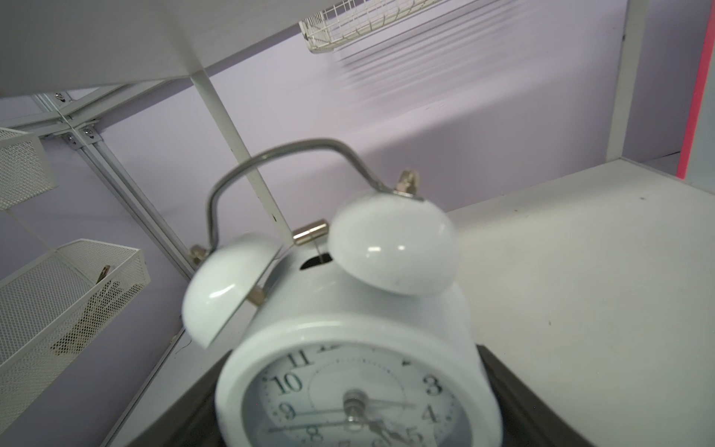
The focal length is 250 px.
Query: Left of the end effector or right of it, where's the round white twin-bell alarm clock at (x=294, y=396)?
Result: left
